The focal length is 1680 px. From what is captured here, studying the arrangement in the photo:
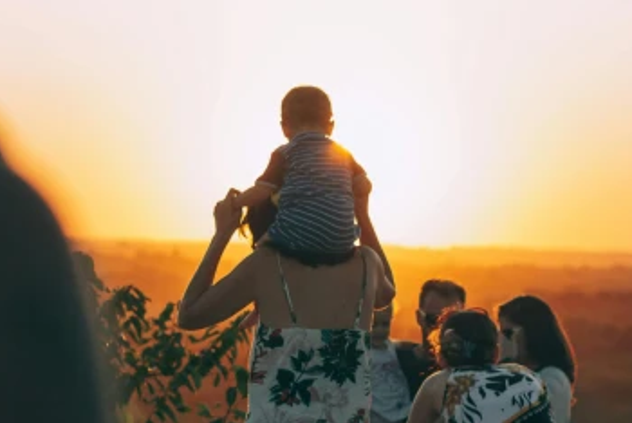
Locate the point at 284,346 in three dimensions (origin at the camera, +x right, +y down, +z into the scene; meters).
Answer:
(-0.11, 0.47, 5.82)

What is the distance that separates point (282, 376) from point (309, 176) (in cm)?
70

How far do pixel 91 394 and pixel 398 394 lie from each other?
23.6ft

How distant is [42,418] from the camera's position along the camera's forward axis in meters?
0.90

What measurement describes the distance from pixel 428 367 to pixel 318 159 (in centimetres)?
257

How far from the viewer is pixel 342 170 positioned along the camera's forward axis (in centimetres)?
592

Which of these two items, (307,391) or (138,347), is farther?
(138,347)

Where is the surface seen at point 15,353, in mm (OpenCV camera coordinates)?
(-162, 76, 898)

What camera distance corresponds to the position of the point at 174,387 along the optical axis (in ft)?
23.6

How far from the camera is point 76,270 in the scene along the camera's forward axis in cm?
94

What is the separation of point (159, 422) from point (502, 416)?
1746mm

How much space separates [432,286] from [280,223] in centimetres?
239

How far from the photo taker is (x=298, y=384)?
19.1 ft

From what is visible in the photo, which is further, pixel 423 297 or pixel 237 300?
pixel 423 297

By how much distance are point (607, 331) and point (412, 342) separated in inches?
1938

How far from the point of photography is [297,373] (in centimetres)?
583

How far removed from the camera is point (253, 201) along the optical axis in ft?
19.6

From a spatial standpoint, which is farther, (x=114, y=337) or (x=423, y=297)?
(x=423, y=297)

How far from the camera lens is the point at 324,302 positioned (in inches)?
231

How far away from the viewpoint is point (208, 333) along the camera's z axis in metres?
7.34

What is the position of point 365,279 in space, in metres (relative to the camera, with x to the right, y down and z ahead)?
(0.18, 0.24, 5.99)
